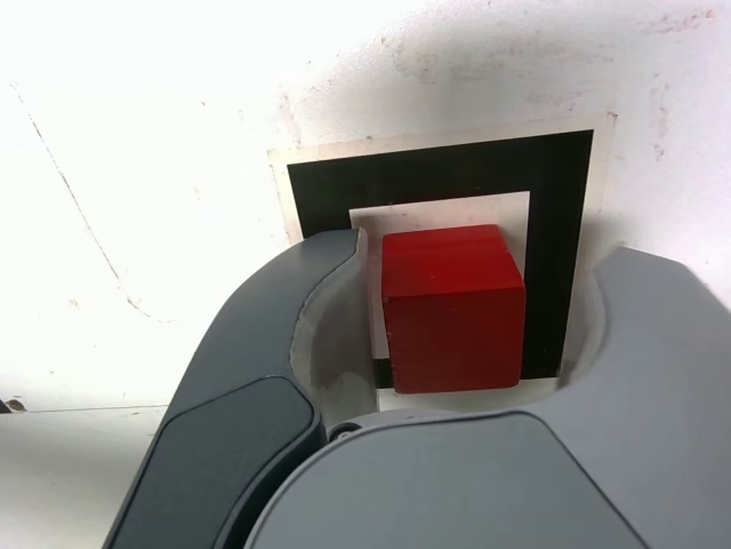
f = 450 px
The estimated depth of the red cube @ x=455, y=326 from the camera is 13.1 cm.
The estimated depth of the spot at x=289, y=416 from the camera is 7.0 cm.
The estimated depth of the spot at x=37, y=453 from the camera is 24.1 cm.
